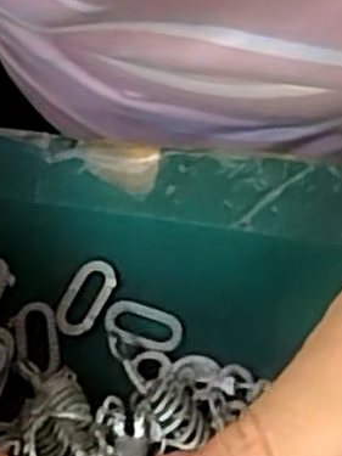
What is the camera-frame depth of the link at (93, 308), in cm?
27.0
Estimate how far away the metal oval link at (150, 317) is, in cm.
26.7
